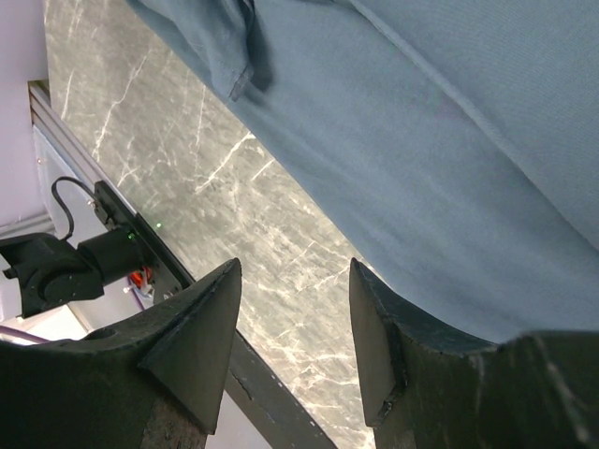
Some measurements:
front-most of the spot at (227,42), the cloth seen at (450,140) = the cloth seen at (450,140)
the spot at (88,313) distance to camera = 804 mm
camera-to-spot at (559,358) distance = 32 mm
